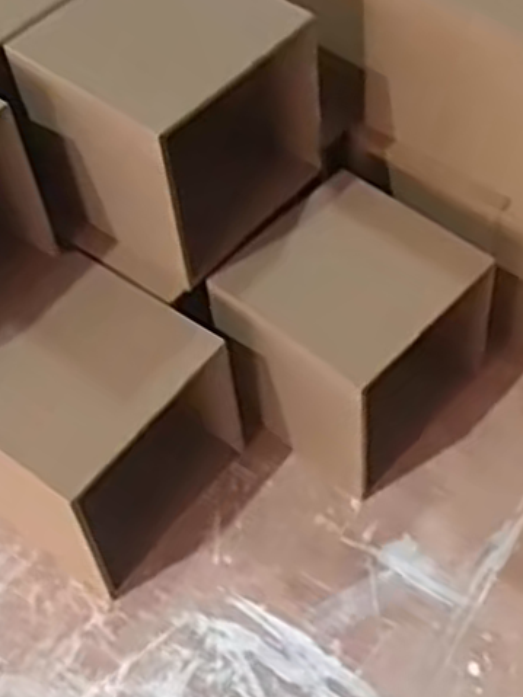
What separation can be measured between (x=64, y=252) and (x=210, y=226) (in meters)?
0.086

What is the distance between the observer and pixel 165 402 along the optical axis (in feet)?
1.655

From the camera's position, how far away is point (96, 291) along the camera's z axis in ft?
1.814

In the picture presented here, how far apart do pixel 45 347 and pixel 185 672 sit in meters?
0.179

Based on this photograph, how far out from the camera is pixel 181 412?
1.715 feet

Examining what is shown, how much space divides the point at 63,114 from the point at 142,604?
259 millimetres

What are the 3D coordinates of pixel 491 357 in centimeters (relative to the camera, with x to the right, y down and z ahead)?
(14.2, 0.5, 63.9)

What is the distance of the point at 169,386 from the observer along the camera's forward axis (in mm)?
506

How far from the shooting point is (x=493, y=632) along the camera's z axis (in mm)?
543

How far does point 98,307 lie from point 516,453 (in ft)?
0.821

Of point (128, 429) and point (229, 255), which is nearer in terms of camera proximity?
point (128, 429)

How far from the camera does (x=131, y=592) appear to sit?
1.873 ft

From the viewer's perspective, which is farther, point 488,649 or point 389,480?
point 389,480

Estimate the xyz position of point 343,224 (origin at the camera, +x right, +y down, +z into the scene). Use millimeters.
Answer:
(46, -71, 586)

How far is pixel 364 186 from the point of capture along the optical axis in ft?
1.927

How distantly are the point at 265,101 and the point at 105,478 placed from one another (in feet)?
0.646

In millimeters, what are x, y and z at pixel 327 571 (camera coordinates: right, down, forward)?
(35, 118, 567)

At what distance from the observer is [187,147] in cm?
47.8

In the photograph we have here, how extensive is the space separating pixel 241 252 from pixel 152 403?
0.105 meters

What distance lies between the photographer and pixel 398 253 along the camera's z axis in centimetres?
61.5
